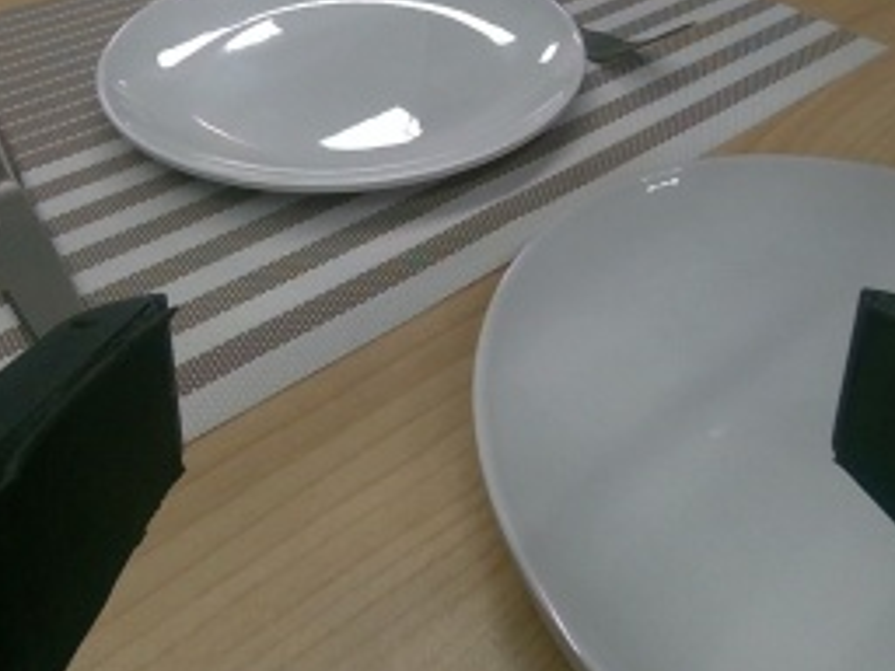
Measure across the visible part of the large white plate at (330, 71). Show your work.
Actual span ≈ 19.3 cm
Edge pixels: (99, 71), (582, 71)
Span in pixels = 582 − 99 = 483 px
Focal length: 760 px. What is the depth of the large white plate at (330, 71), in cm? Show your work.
Depth = focal length × actual span / span in pixels = 760 × 19.3 / 483 = 30.4 cm
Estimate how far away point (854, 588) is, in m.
0.170
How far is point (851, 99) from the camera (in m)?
0.322
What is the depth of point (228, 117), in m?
0.305
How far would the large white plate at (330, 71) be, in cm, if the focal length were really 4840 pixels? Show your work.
Depth = focal length × actual span / span in pixels = 4840 × 19.3 / 483 = 193.4 cm
